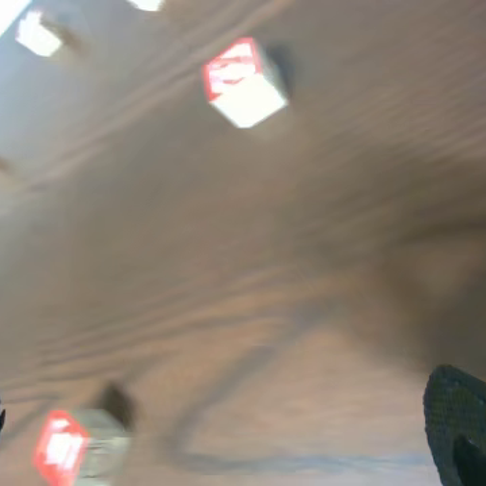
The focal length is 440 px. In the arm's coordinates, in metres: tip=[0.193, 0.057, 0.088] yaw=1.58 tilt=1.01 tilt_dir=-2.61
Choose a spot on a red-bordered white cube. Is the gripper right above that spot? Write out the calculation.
Red-bordered white cube: pixel (64, 443)
Where the gripper would land: (370, 412)
Gap right in the image ≈ -0.148 m
Gap up in the image ≈ -0.015 m
Image right, in the arm's axes = (cos(yaw), sin(yaw)) = (cos(1.58), sin(1.58)) = (-0.009, 1.000)
Image up, in the arm's axes = (-sin(yaw), cos(yaw)) = (-1.000, -0.009)
Move = gap right · image right + gap up · image up = -0.148 · (-0.009, 1.000) + (-0.015) · (-1.000, -0.009) = (0.016, -0.148) m
New position = tip + move = (0.193, 0.057) + (0.016, -0.148) = (0.209, -0.091) m
Distance to move = √(0.016² + (-0.148)²) = 0.149 m
Lined up (within 0.02 m)? 0.149 ≥ 0.02, so no
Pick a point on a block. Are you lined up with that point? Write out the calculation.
Block: pixel (243, 83)
Where the gripper would land: (370, 412)
Gap right in the image ≈ -0.033 m
Gap up in the image ≈ 0.158 m
Image right, in the arm's axes = (cos(yaw), sin(yaw)) = (cos(1.58), sin(1.58)) = (-0.009, 1.000)
Image up, in the arm's axes = (-sin(yaw), cos(yaw)) = (-1.000, -0.009)
Move = gap right · image right + gap up · image up = -0.033 · (-0.009, 1.000) + 0.158 · (-1.000, -0.009) = (-0.158, -0.034) m
New position = tip + move = (0.193, 0.057) + (-0.158, -0.034) = (0.035, 0.023) m
Distance to move = √((-0.158)² + (-0.034)²) = 0.162 m
Lined up (within 0.02 m)? 0.162 ≥ 0.02, so no
